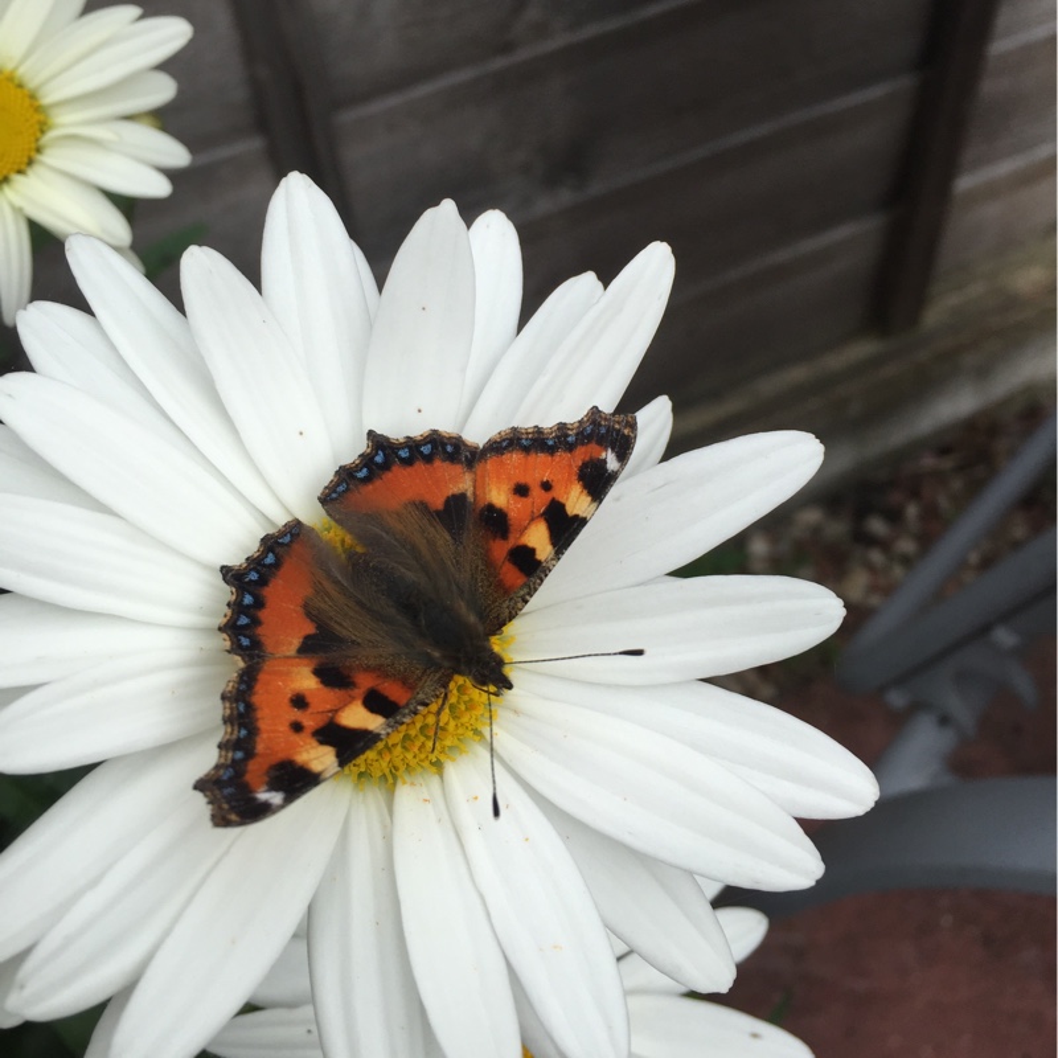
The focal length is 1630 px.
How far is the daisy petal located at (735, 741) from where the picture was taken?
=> about 13.9 centimeters
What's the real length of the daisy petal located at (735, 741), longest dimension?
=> about 3.2 centimeters
